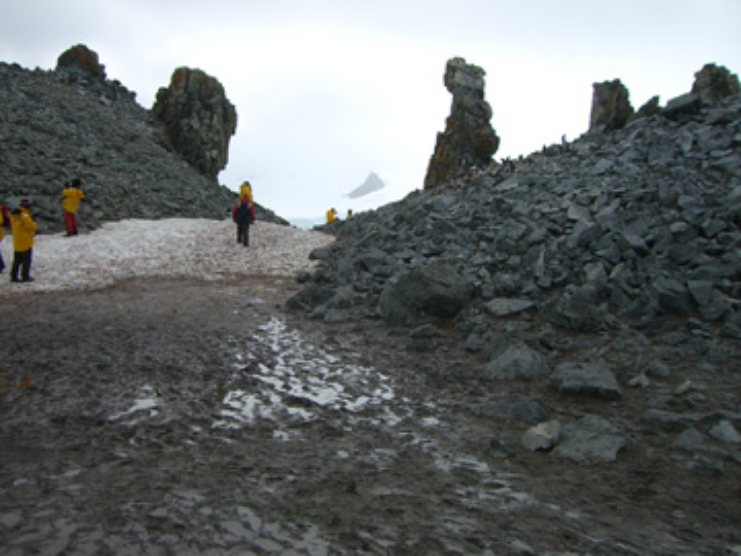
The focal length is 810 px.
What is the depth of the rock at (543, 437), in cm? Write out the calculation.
Edges: (521, 436), (560, 436)
Real size ≈ 25.5 cm
Apparent size = 560 - 521 = 39 px
Depth = focal length · real size / apparent size = 810 · 25.5 / 39 = 529.6 cm
